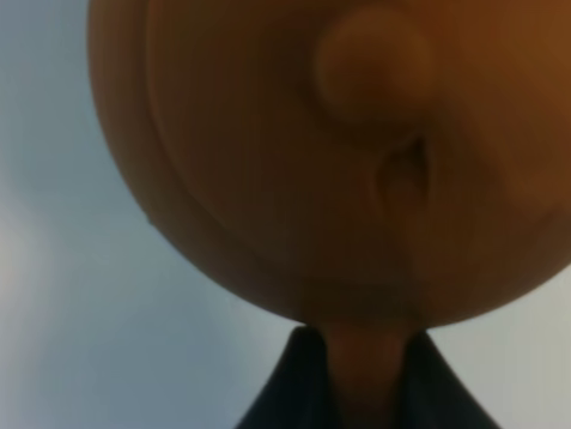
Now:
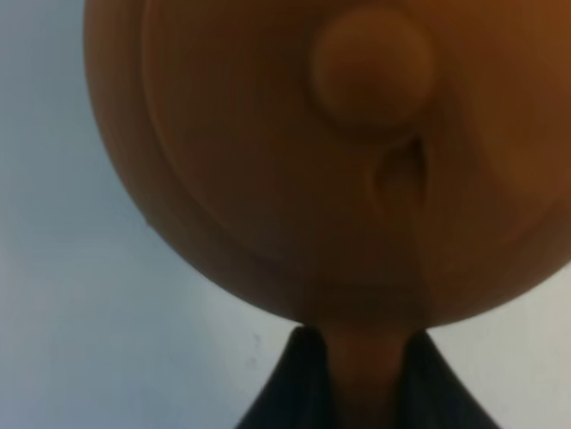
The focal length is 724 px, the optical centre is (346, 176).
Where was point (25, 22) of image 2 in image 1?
[43, 37]
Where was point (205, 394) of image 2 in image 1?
[213, 348]
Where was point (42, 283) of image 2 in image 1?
[69, 259]
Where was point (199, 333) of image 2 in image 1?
[204, 296]
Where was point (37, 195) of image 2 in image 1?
[61, 184]
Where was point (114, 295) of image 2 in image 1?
[130, 266]
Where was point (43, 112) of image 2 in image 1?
[62, 112]
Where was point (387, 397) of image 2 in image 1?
on the gripper
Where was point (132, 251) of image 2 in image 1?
[143, 227]
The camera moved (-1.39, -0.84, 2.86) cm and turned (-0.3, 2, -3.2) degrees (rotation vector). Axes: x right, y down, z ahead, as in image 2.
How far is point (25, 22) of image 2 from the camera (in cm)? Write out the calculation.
In image 1: (43, 37)
Lens distortion: small
With the camera's turn undone = (43, 37) rotated by (0.3, -2, 3.2) degrees = (21, 13)
Parallax in y = 13 - 22 = -9 px, too small to triangulate
Depth ≈ 17.0 cm
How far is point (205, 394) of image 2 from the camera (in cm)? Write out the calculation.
In image 1: (213, 348)
Lens distortion: small
With the camera's turn undone = (213, 348) rotated by (0.3, -2, 3.2) degrees = (178, 337)
Parallax in y = 337 - 394 = -57 px
Pixels from centre = 337 - 176 = 161 px
Depth = (focal length · move down - pixels from centre · move ahead) / parallax = (724 · (-0.84) - 161 · 2.86) / (-57) = (-608.16 - 460.46) / (-57) = -1068.62 / (-57) = 18.7 cm
